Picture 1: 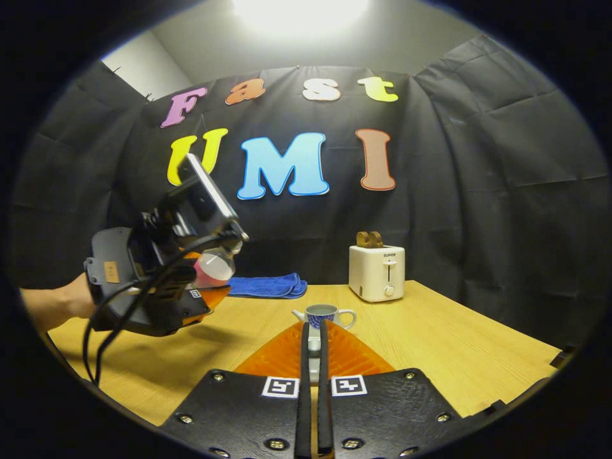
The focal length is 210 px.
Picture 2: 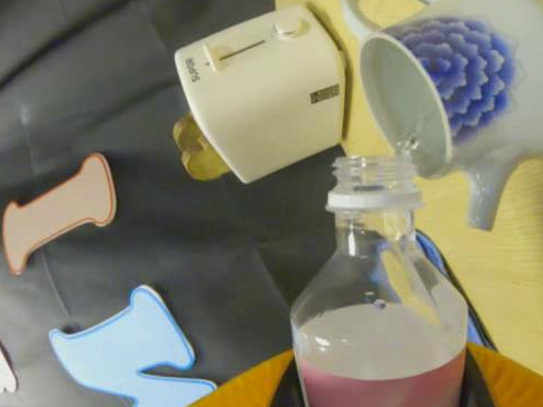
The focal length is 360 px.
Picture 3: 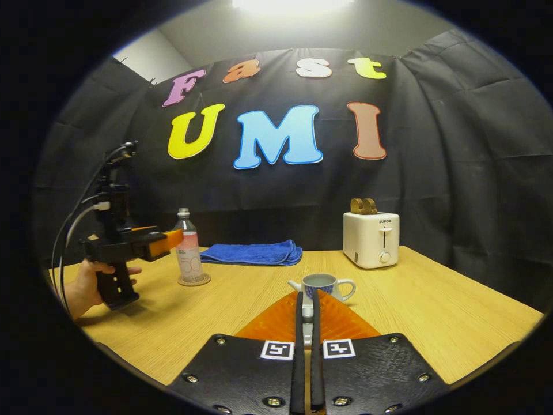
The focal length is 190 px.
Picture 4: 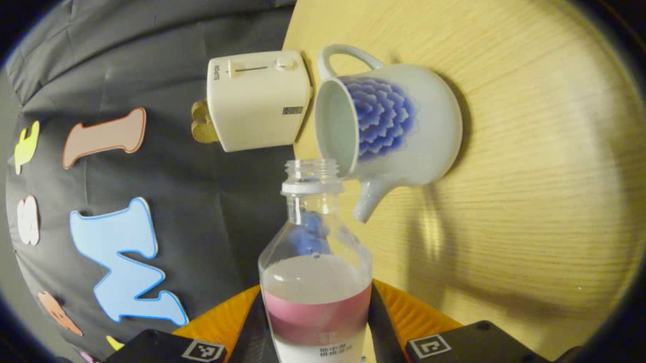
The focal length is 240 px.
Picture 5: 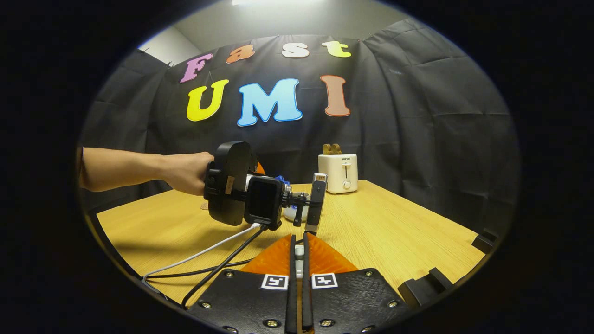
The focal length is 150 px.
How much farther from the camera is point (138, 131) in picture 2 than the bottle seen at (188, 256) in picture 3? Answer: 16.7 centimetres
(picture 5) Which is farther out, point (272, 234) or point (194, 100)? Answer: Point (194, 100)
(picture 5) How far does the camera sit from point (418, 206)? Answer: Approximately 32.4 centimetres
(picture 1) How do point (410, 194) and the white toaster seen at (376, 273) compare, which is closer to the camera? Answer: The white toaster seen at (376, 273)
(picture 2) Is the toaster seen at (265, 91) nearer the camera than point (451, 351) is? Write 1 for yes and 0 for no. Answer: 0
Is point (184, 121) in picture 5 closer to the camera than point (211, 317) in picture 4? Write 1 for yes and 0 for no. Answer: 0
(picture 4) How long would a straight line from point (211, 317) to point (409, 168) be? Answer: Approximately 13.6 centimetres
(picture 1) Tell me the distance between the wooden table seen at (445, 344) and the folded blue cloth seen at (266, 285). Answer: Approximately 54.7 centimetres
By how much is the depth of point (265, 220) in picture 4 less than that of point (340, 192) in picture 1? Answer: 22.5 centimetres
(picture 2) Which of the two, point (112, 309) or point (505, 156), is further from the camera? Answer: Point (112, 309)
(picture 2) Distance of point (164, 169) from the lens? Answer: Approximately 56.8 centimetres
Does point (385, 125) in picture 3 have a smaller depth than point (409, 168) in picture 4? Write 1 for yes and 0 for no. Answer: 0
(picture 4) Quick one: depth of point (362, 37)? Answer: Approximately 17.8 centimetres
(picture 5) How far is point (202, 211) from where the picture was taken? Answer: Approximately 40.5 centimetres
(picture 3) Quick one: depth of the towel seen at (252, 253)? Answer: Approximately 59.6 centimetres
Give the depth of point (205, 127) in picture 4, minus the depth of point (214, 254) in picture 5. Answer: 17.0 centimetres
